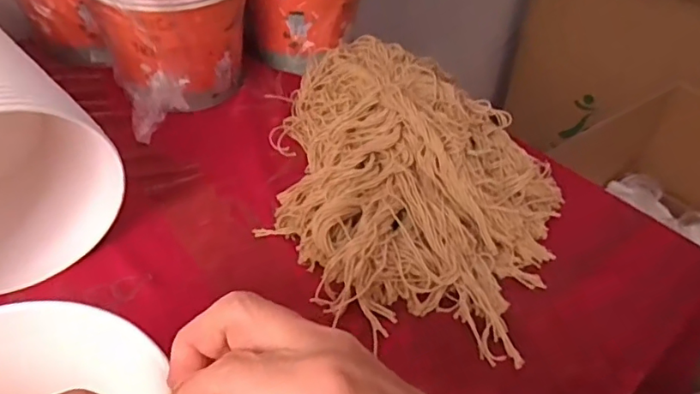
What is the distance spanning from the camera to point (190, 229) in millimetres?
519

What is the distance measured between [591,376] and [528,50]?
148.5 cm

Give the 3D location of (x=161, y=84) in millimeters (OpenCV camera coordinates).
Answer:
(-204, -122, 600)

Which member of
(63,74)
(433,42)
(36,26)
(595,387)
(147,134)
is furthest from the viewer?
(433,42)

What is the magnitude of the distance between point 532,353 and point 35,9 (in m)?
0.661

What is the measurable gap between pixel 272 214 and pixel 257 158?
0.304ft

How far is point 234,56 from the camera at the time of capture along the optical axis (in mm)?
653

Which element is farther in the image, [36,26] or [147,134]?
[36,26]

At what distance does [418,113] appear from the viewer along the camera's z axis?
0.522 metres

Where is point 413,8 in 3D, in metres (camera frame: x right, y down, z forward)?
(0.263, -0.779, 2.280)

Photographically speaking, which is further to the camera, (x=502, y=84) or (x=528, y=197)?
(x=502, y=84)

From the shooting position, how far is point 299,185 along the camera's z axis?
532 mm

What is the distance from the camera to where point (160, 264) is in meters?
0.483

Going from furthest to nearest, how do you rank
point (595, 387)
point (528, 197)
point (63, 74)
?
point (63, 74)
point (528, 197)
point (595, 387)

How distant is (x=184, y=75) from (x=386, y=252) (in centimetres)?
31.4

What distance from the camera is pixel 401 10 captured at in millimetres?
2332

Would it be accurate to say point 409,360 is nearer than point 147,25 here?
Yes

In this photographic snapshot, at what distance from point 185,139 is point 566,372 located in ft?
1.452

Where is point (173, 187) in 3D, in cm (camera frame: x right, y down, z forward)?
(-17.9, -1.0, 56.1)

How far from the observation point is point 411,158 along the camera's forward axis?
1.745 ft

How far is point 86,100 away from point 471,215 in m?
0.482

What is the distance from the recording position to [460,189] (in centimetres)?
49.9

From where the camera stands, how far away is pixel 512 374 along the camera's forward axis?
42.3cm
